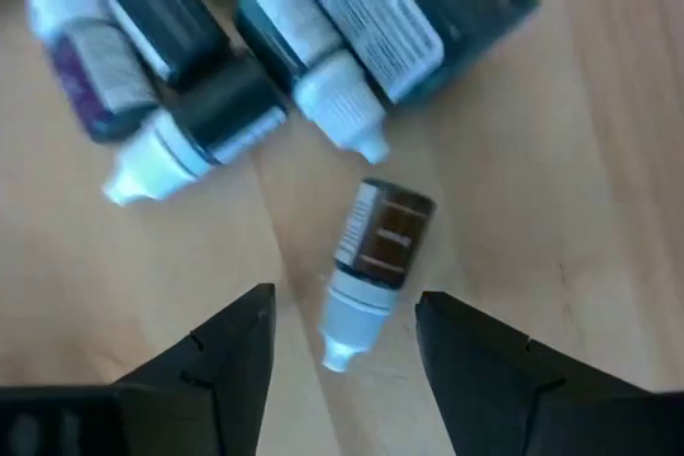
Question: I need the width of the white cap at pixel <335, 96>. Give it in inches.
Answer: ~0.6 inches

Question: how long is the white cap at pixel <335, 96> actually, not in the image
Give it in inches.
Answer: ~1.0 inches

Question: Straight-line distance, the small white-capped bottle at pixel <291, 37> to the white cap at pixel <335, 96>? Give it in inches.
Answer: ~0.6 inches

